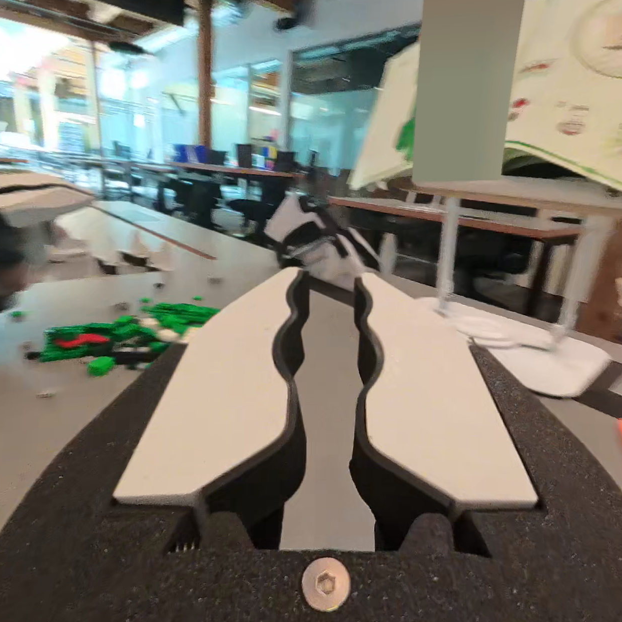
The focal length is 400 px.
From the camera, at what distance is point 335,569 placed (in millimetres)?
52

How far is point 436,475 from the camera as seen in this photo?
0.065 meters

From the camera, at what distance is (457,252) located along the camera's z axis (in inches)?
67.91

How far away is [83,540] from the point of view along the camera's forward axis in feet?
0.194

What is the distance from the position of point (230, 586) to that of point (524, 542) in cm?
4.1

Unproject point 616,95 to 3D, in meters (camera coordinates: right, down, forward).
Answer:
(0.232, -0.163, 0.290)

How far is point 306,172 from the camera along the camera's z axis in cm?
379.0

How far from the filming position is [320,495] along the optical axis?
0.698 ft

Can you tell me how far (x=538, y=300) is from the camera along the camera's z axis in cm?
183.8

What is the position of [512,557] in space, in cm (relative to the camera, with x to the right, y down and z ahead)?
(2.8, 3.4, 5.5)

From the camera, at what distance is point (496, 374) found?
85 millimetres

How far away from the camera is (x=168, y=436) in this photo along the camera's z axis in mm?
74

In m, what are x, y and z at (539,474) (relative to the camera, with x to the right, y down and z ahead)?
(0.038, 0.027, 0.065)
